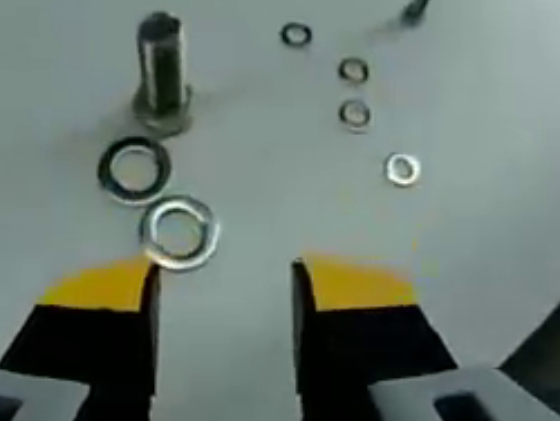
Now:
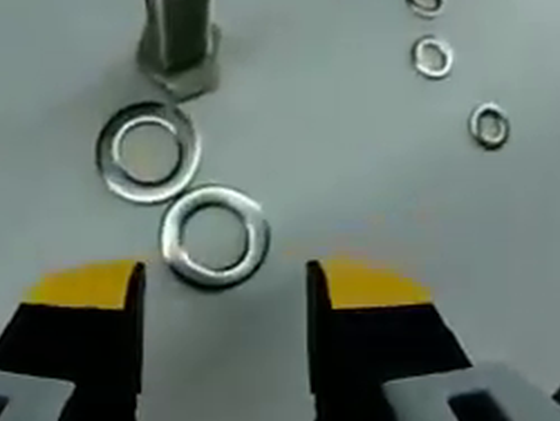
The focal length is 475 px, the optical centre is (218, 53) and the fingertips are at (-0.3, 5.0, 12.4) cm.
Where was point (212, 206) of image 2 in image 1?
[179, 211]
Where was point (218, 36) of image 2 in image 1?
[190, 93]
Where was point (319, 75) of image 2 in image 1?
[266, 124]
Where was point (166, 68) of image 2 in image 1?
[154, 111]
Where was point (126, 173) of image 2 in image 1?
[119, 185]
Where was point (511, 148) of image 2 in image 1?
[420, 188]
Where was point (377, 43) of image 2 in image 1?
[314, 104]
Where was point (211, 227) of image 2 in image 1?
[178, 225]
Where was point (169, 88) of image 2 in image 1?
[154, 127]
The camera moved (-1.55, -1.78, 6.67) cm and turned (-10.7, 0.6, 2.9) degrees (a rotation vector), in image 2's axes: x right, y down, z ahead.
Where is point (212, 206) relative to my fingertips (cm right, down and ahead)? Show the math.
In image 1: (179, 211)
Lens distortion: small
Corrected for the turn = (179, 211) rotated by (10.7, -0.6, -2.9) degrees = (181, 119)
Disparity in y = 119 - 206 = -87 px
Pixels from centre = 119 - 53 = 66 px
Depth = (focal length × move down - pixels from centre × move ahead) / disparity = (475 × (-1.78) - 66 × 6.67) / (-87) = (-845.5 - 440.22) / (-87) = -1285.72 / (-87) = 14.8 cm
Right of the camera = (x - centre x) × depth / focal length = (212 - 218) × 14.8 / 475 = -0.2 cm
Down from the camera = (y - centre y) × depth / focal length = (206 - 53) × 14.8 / 475 = 4.8 cm
From the fingertips = (right, down, depth) - fingertips = (-0.2, 4.8, 14.8) - (-0.3, 5.0, 12.4) = (0.1, -0.2, 2.4) cm
If I closed now, would that point be between the fingertips? no
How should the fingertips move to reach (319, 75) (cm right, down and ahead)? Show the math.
In image 1: (266, 124)
Lens distortion: small
Corrected for the turn = (266, 124) rotated by (10.7, -0.6, -2.9) degrees = (262, 32)
Disparity in x = 262 - 319 = -57 px
Pixels from centre = 262 - 218 = 44 px
Depth = (focal length × move right - pixels from centre × move ahead) / disparity = (475 × (-1.55) - 44 × 6.67) / (-57) = (-736.25 - 293.48) / (-57) = -1029.73 / (-57) = 18.1 cm
Right of the camera = (x - centre x) × depth / focal length = (319 - 218) × 18.1 / 475 = 3.8 cm
Down from the camera = (y - centre y) × depth / focal length = (75 - 53) × 18.1 / 475 = 0.8 cm
From the fingertips = (right, down, depth) - fingertips = (3.8, 0.8, 18.1) - (-0.3, 5.0, 12.4) = (4.1, -4.2, 5.7) cm
If I closed now, would that point be between the fingertips? no
